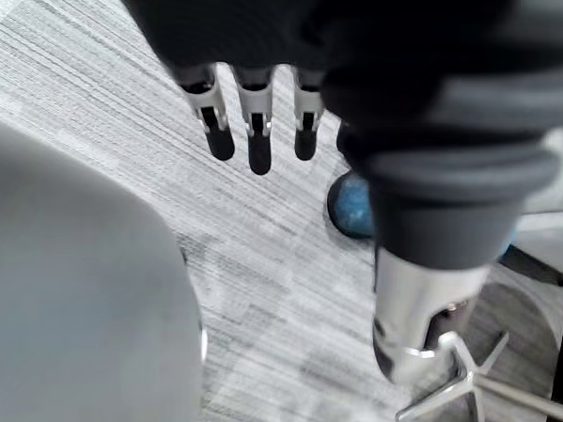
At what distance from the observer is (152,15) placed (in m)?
0.067

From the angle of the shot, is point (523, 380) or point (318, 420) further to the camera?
point (523, 380)

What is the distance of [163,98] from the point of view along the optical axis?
23.19 inches

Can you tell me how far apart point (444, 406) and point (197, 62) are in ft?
3.248

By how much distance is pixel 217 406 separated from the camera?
0.538 meters

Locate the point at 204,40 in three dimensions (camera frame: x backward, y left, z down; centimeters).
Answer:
(-7.0, 1.8, -4.1)

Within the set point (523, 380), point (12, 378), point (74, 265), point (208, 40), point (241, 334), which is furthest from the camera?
point (523, 380)

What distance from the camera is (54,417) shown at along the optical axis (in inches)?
4.92

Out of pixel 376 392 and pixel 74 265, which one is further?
pixel 376 392

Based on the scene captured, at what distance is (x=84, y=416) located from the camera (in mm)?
135

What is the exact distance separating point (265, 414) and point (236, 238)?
1.190 feet

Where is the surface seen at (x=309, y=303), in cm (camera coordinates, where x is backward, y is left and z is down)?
(-64.1, -6.6, 21.0)

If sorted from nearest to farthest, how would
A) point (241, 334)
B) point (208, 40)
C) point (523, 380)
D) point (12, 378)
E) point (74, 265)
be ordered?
1. point (208, 40)
2. point (12, 378)
3. point (74, 265)
4. point (241, 334)
5. point (523, 380)

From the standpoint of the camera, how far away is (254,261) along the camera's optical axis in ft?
1.993

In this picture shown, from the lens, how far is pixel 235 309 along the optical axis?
578 millimetres

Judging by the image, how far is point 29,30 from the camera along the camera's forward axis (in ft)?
1.712

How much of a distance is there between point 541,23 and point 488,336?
108.5cm

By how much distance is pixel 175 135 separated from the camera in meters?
0.586

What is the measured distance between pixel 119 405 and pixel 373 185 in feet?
0.584

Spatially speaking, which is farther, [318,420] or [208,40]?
[318,420]

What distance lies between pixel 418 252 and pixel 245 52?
0.061m

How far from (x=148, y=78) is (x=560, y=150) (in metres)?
0.874

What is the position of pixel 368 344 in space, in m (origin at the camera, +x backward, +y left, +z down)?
(-0.685, -0.215, 0.327)
